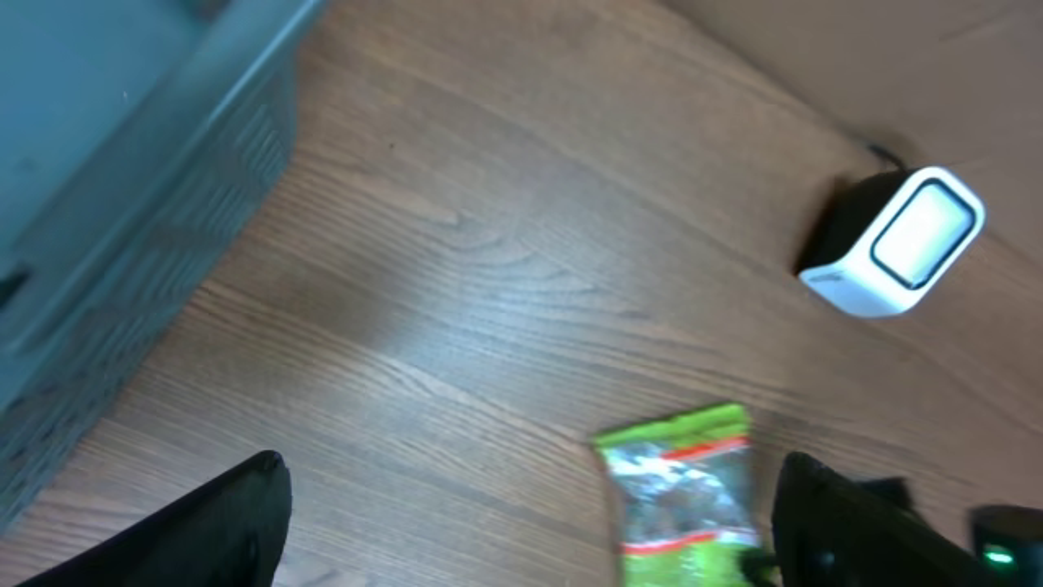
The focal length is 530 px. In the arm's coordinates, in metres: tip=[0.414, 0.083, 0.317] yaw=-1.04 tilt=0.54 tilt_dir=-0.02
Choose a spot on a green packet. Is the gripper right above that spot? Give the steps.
Green packet: pixel (675, 457)
Spot straight below the gripper: (395, 336)
Error right in the image: about 0.245 m
Error up in the image: about -0.112 m
Image right, in the arm's axes = (cos(yaw), sin(yaw)) = (cos(-1.04), sin(-1.04)) = (0.506, -0.862)
Image up, in the arm's axes = (-sin(yaw), cos(yaw)) = (0.862, 0.506)
Move = error right * image right + error up * image up = 0.245 * (0.506, -0.862) + (-0.112) * (0.862, 0.506) = (0.027, -0.268) m
Target = tip + move = (0.414, 0.083) + (0.027, -0.268) = (0.441, -0.185) m
Distance to move = sqrt(0.027^2 + (-0.268)^2) = 0.269 m
Lined up (within 0.02 m)? 0.269 >= 0.02, so no
